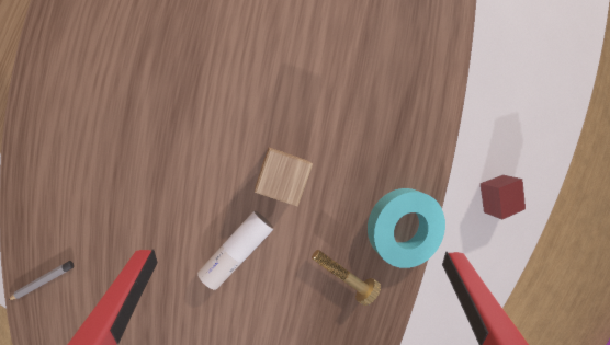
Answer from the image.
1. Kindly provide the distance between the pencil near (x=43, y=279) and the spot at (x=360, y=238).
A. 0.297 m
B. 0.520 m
A. 0.297 m
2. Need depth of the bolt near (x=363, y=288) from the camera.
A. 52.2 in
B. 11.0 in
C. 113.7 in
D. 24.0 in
B. 11.0 in
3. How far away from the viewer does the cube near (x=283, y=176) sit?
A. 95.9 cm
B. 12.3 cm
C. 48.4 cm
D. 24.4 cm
D. 24.4 cm
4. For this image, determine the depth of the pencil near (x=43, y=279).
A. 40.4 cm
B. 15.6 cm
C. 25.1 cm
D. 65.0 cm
C. 25.1 cm
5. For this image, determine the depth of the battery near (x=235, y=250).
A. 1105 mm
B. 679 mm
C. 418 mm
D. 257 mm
D. 257 mm
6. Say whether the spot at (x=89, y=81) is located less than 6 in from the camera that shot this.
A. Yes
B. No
B. No
